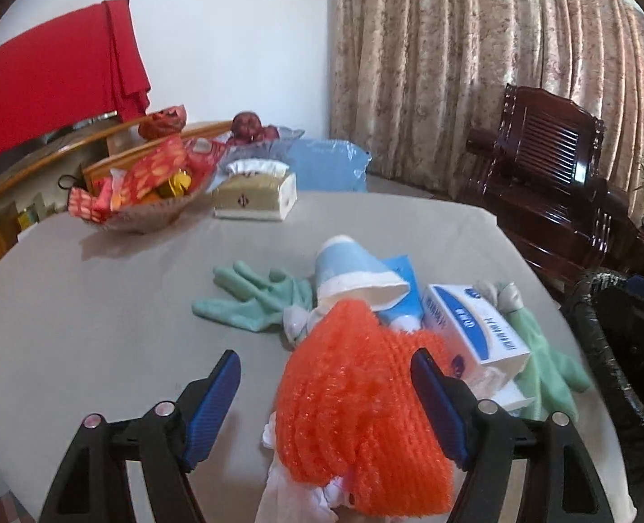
Prompt: Find the distance between the spot at pixel <354, 79> and the camera. Measure in centimeters. Answer in a sentence.
Response: I'd estimate 198.0 cm.

Prompt: How much farther from the camera is the spot at pixel <552, 291> than the spot at pixel <459, 330>? Measure in centimeters. Answer in a sentence.
Response: It's 79.1 cm farther away.

Prompt: depth from camera for the spot at pixel <541, 224>
Measure in centimeters. Tell me briefly.
Response: Looks like 89.2 cm.

Prompt: How far into the scene is the spot at pixel <286, 509>, counting from the camera? Measure in centimeters. Tell me briefly.
Response: About 9.8 cm from the camera.

Prompt: From the camera's point of view, is the spot at pixel <197, 119> more than 100 cm away? True or false?
Response: True

Prompt: Estimate the true distance between the spot at pixel <354, 79> and the spot at pixel <552, 291>. Measure in centimeters. Tell me briefly.
Response: Roughly 212.9 cm in a straight line.

Prompt: What's the straight distance from the spot at pixel <541, 224> over to the spot at pixel <286, 509>? Measure in centimeters. Tell me briefly.
Response: Approximately 127.1 cm.

Prompt: the depth at the spot at pixel <133, 191>? Measure in centimeters. Tell me briefly.
Response: Estimated at 33.5 cm.

